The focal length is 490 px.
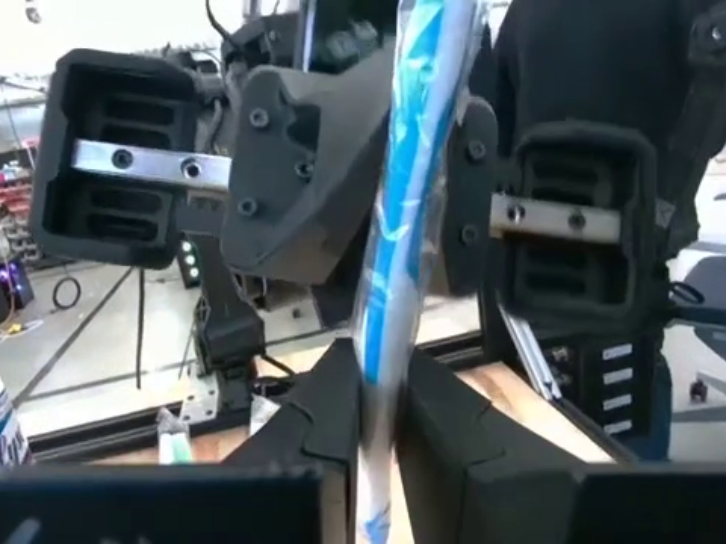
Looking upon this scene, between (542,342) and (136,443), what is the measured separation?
0.650 metres

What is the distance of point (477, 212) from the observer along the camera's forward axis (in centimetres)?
16.6

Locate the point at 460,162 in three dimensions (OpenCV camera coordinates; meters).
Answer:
(0.032, -0.037, 0.168)

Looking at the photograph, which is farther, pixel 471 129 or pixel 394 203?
pixel 471 129

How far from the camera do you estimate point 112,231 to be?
0.531ft

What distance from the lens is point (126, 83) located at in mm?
155

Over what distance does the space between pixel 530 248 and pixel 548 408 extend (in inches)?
21.80

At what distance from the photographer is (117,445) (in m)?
0.682

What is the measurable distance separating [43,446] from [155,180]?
73.0 cm

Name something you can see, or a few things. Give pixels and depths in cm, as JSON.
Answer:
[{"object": "wrapped toothbrush", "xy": [403, 227], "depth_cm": 9.1}]

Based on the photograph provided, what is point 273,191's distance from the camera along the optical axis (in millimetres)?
148

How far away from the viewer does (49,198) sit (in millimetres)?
146

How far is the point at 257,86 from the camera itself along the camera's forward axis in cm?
14.6

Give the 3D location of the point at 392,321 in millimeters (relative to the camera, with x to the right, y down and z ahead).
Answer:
(5, 9, 93)

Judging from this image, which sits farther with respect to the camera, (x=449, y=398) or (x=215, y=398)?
(x=215, y=398)

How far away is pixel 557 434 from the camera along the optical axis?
24.20 inches

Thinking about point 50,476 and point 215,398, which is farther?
point 215,398

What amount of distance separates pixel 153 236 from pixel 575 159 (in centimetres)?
15.6
